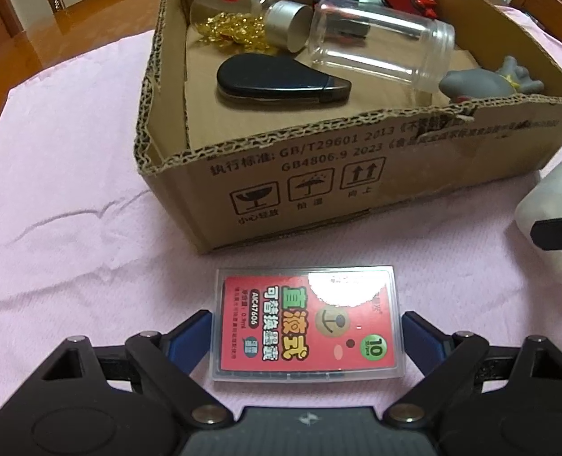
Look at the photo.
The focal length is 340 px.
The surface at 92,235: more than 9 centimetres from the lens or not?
yes
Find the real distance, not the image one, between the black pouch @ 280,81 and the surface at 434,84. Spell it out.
ten centimetres
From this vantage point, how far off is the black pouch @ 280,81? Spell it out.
twenty centimetres
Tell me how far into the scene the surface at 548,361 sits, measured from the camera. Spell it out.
seven centimetres
